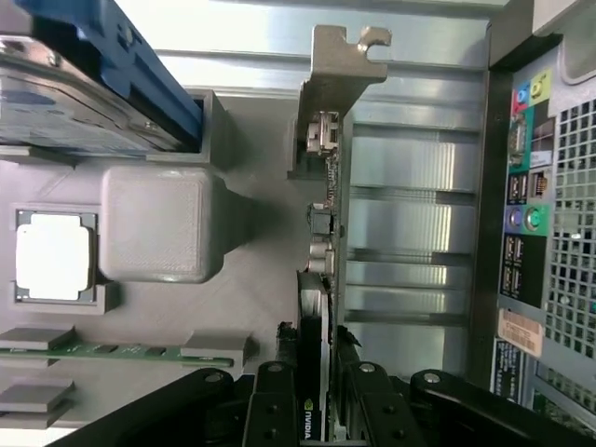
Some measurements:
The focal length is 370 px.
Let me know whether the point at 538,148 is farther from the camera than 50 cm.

no

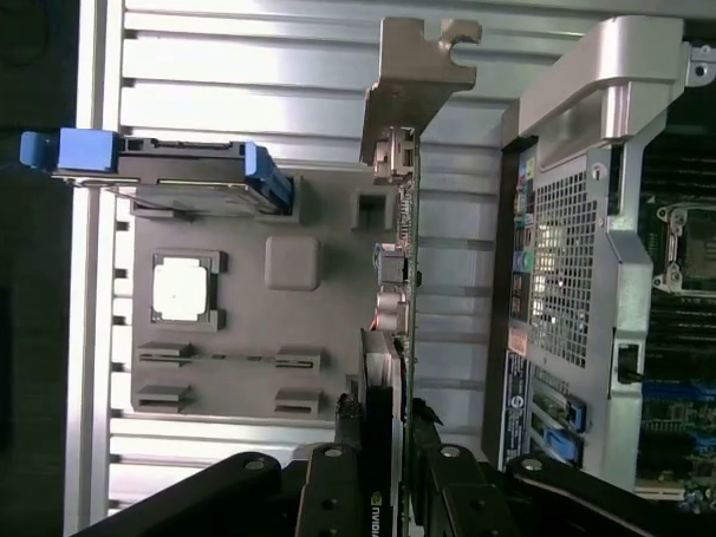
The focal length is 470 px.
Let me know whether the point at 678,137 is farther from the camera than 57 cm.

no

